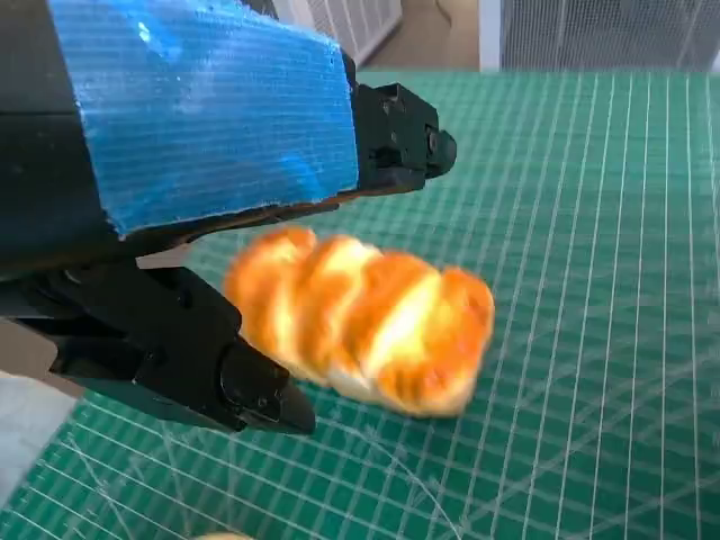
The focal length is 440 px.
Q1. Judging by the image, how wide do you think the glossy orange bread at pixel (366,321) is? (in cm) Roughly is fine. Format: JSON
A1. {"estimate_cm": 6}

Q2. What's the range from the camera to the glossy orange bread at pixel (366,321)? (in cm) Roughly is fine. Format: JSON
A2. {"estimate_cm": 15}

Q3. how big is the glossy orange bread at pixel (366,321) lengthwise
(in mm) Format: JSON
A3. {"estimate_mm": 106}

